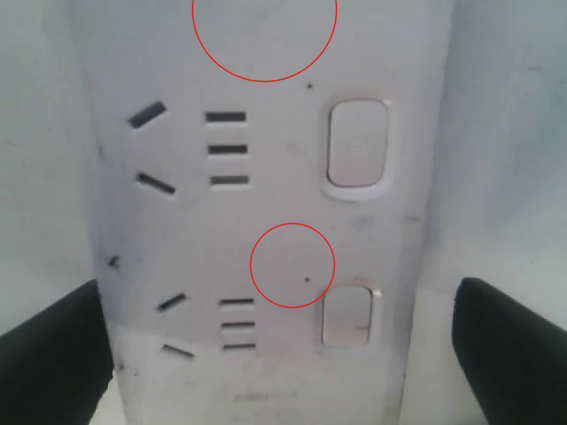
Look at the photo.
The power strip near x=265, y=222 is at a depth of 8.6 cm.
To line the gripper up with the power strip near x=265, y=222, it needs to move 0.5 cm to the left.
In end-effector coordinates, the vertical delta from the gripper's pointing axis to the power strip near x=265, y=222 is 3.6 cm up.
